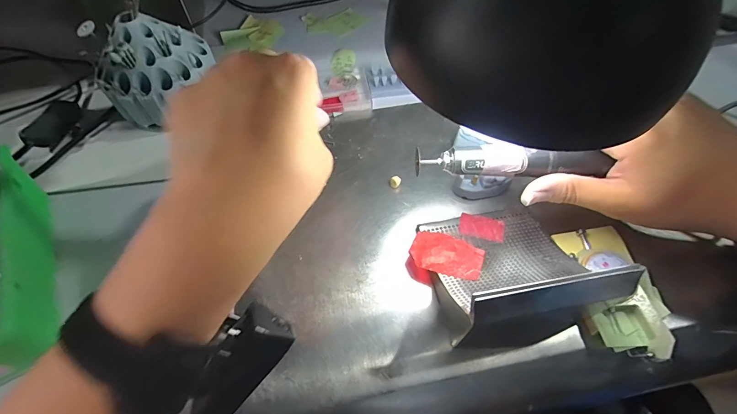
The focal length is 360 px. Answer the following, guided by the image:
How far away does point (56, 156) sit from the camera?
34.5cm

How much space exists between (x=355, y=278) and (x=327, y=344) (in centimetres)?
5.3

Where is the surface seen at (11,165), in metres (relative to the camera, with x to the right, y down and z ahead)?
(-0.273, -0.032, 0.279)

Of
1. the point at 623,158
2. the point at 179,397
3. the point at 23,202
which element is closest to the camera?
the point at 179,397

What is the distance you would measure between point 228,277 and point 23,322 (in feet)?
0.520

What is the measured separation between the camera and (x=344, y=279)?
0.924 ft

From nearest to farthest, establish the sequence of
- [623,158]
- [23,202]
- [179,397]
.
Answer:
[179,397] < [623,158] < [23,202]

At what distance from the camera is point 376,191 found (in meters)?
0.325

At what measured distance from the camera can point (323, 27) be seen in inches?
18.44

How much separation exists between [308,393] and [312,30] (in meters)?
0.418

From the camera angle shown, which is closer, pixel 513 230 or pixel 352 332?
pixel 352 332

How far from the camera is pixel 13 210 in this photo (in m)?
0.257

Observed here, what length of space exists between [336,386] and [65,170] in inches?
12.43

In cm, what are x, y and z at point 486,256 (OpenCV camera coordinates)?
(8.9, 3.7, 27.7)

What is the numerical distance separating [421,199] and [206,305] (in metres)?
0.205

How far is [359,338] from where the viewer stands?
0.258 m

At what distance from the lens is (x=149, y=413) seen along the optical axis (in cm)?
15.8

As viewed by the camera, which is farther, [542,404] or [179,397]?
[542,404]

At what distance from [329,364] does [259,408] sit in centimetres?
5.1

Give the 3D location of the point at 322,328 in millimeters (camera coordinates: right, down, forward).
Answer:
(-33, 87, 261)

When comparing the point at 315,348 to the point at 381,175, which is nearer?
the point at 315,348

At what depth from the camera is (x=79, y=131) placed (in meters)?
0.367

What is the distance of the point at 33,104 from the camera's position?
373mm
